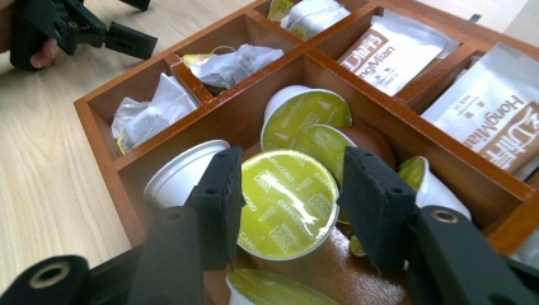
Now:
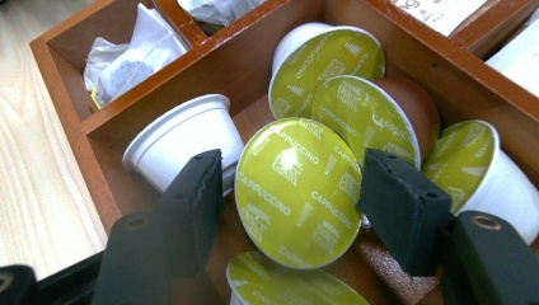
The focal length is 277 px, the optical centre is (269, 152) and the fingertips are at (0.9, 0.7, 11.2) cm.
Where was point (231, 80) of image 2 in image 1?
[232, 129]
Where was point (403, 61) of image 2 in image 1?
[364, 113]
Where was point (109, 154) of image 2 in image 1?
[132, 188]
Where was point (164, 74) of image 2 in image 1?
[180, 124]
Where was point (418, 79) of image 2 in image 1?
[375, 126]
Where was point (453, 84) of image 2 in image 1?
[398, 130]
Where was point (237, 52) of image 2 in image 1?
[236, 108]
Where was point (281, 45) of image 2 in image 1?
[270, 102]
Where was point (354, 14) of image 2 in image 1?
[325, 80]
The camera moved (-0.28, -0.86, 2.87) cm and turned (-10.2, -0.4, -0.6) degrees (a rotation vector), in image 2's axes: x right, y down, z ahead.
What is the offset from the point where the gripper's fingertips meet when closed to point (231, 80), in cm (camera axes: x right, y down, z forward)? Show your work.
Same point in image 1: (232, 129)
Lens distortion: small
Without the rotation = (232, 129) rotated by (10.2, 0.4, 0.6) degrees = (233, 78)
Parallax in x = 233 − 231 = 2 px, too small to triangulate
Estimated depth ≈ 13.2 cm
Right of the camera = (x − centre x) × depth / focal length = (231 − 269) × 13.2 / 277 = -1.8 cm
Down from the camera = (y − centre y) × depth / focal length = (80 − 152) × 13.2 / 277 = -3.4 cm
From the fingertips = (right, down, depth) − fingertips = (-1.8, -3.4, 13.2) − (0.9, 0.7, 11.2) = (-2.7, -4.1, 2.0) cm
Between the fingers? no
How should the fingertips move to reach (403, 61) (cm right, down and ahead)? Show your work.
Same point in image 1: (364, 113)
Lens distortion: small
Without the rotation = (364, 113) rotated by (10.2, 0.4, 0.6) degrees = (371, 62)
Parallax in x = 371 − 403 = -32 px
Pixels from centre = 371 − 269 = 102 px
Depth = (focal length × move right − pixels from centre × move ahead) / parallax = (277 × (-0.28) − 102 × 2.87) / (-32) = (-77.56 − 292.74) / (-32) = -370.3 / (-32) = 11.6 cm
Right of the camera = (x − centre x) × depth / focal length = (403 − 269) × 11.6 / 277 = 5.6 cm
Down from the camera = (y − centre y) × depth / focal length = (61 − 152) × 11.6 / 277 = -3.8 cm
From the fingertips = (right, down, depth) − fingertips = (5.6, -3.8, 11.6) − (0.9, 0.7, 11.2) = (4.7, -4.5, 0.4) cm
Between the fingers? no
